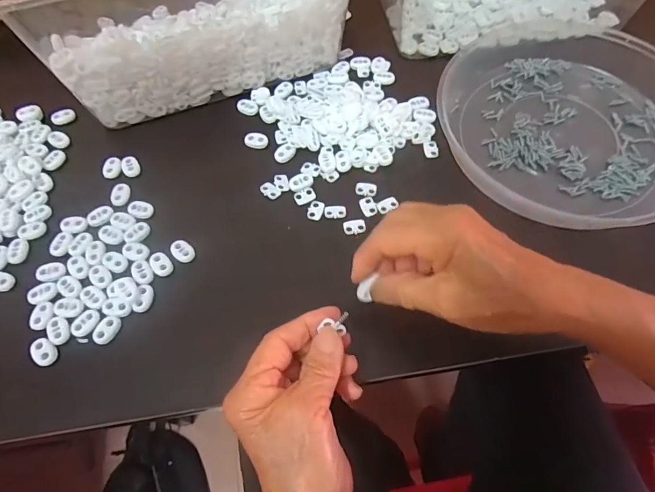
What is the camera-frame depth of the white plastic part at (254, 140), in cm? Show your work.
Opposite edges: (244, 140), (268, 140)
Real size parallel to the image plane ~ 2.4 cm
Size in pixels = 268 - 244 = 24 px
Focal length ~ 420 px
Depth = focal length * real size / size in pixels = 420 * 2.4 / 24 = 42.0 cm
